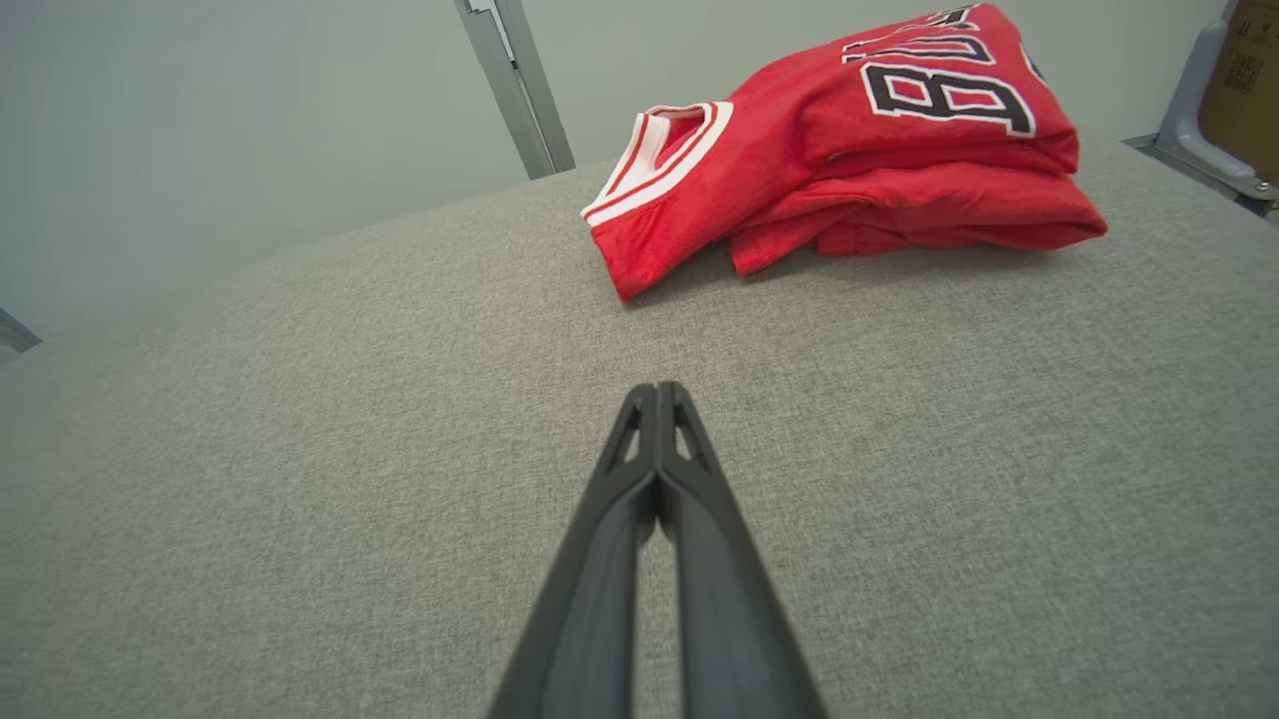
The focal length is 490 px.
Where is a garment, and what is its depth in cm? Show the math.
Location: (849, 141)
Edge pixels: (582, 211), (1067, 116)
Apparent size = sqrt((1067 - 582)**2 + (211 - 116)**2) = 494 px
True size ~ 21.2 cm
Distance from the camera = focal length * true size / apparent size = 490 * 21.2 / 494 = 21.0 cm
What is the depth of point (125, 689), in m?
0.17
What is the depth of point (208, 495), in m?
0.23
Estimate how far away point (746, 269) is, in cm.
23.3
